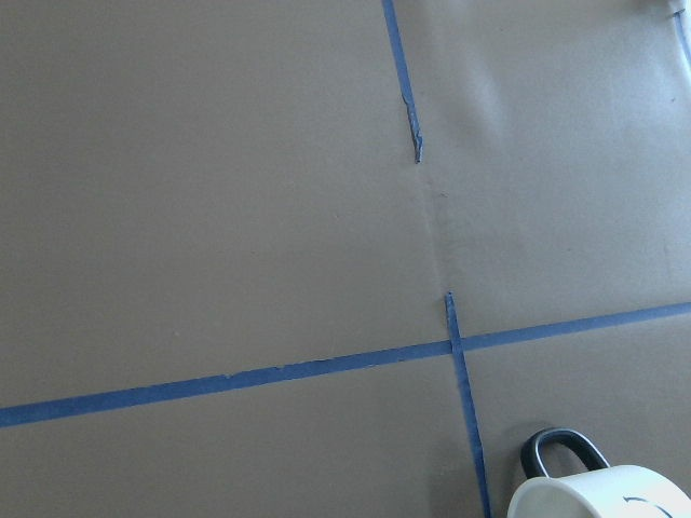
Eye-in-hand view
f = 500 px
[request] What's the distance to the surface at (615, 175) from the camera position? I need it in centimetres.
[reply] 47.9
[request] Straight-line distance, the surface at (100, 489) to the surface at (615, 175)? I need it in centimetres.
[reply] 48.7
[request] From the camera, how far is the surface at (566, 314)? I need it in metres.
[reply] 0.413
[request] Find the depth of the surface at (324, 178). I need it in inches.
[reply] 14.2
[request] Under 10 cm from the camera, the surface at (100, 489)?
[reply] No.
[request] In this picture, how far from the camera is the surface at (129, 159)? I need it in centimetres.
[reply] 31.4
